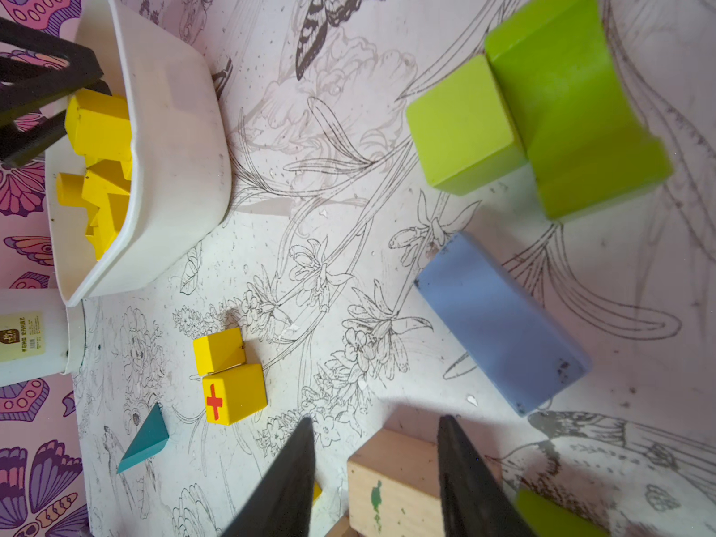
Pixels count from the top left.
If the aim is to nudge the blue block at x=501, y=321 so it ends up further from the cross cube at x=234, y=392, should the gripper contact the blue block at x=501, y=321 on its right or left side from the camera's perspective?
A: left
B: right
A
A vertical line sweeps across the photo from left to right. Which does it reach last, the blue block at x=501, y=321 or the cross cube at x=234, y=392?
A: the cross cube
B: the blue block
B
If a portrait-mode effect kept the foreground crisp and blurred the background, which of the cross cube at x=234, y=392 or the tan block at x=394, y=483 would end up sharper?
A: the cross cube
B: the tan block
B
After applying np.flipud to the image, which would appear higher, the blue block at x=501, y=321 or the tan block at x=394, y=483?
A: the tan block
B: the blue block
A
With scissors working up from the picture's bottom, which of the blue block at x=501, y=321 or the tan block at x=394, y=483 do they reach first?
A: the tan block
B: the blue block
A
